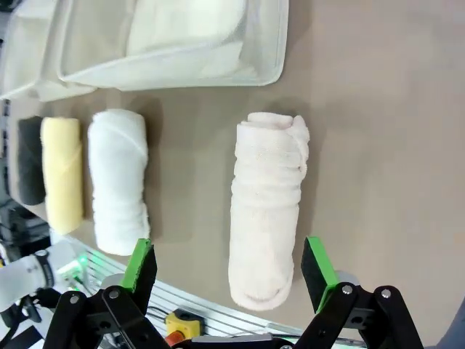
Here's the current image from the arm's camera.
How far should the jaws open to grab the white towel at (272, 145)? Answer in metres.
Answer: About 0.068 metres
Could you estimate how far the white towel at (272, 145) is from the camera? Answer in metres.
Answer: About 0.243 metres
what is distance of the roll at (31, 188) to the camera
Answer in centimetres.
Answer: About 48.7 centimetres
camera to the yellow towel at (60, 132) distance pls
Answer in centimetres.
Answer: About 40.1 centimetres
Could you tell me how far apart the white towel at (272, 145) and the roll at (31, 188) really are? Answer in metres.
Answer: About 0.561 metres
